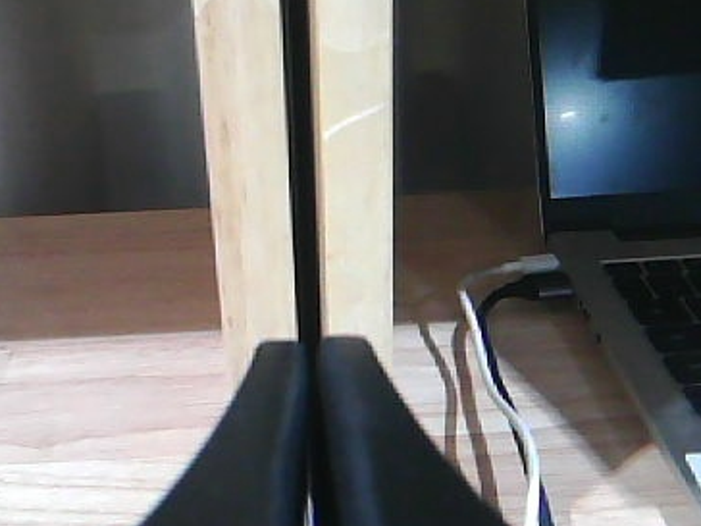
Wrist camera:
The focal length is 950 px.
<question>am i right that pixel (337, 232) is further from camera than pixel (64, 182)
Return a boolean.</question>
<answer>false</answer>
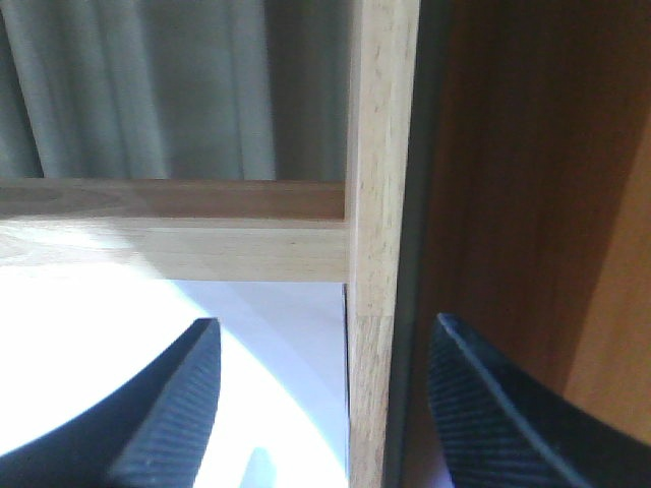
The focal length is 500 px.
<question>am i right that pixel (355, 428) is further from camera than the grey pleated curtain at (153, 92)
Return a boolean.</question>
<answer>false</answer>
